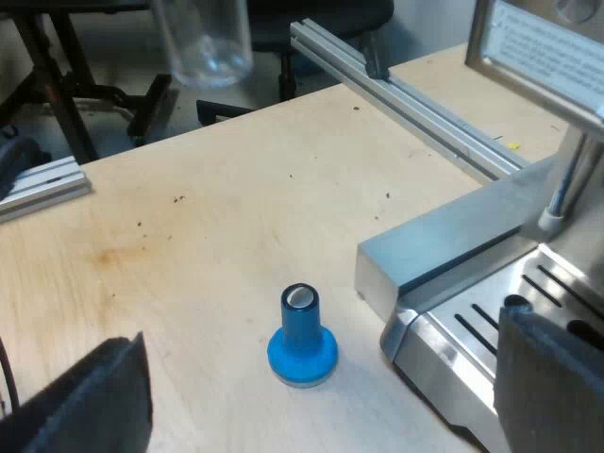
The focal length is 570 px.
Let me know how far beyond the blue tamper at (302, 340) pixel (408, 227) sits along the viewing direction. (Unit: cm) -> Estimated 6.1 cm.
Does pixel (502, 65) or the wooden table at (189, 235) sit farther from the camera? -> the wooden table at (189, 235)
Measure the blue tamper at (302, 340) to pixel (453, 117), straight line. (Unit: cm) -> Around 32.3 cm.
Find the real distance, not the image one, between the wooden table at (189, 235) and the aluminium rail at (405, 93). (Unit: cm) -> It's about 29.0 cm.
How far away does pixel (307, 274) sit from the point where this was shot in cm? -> I'd say 47.9 cm.
